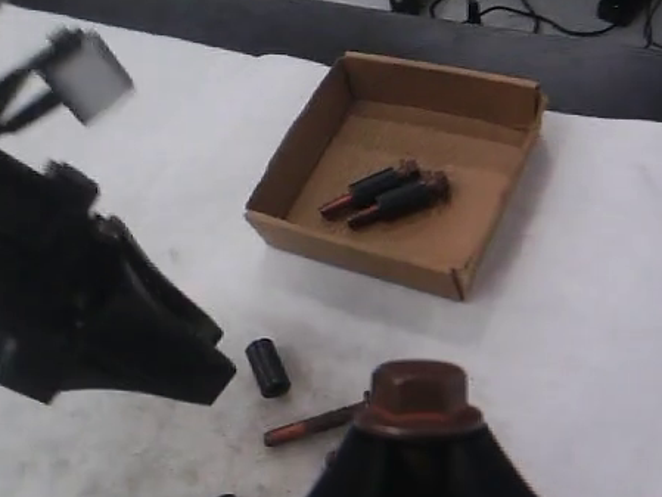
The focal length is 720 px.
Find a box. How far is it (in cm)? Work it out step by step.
Pixel: (494, 99)
Endpoints: (288, 131), (511, 196)
Apparent size = √((511 − 288)² + (196 − 131)²) = 232 px
True size ≈ 16.3 cm
Distance from the camera = focal length × true size / apparent size = 720 × 16.3 / 232 = 50.6 cm
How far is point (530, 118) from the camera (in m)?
0.51
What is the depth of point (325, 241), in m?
0.46
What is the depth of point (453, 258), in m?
0.47
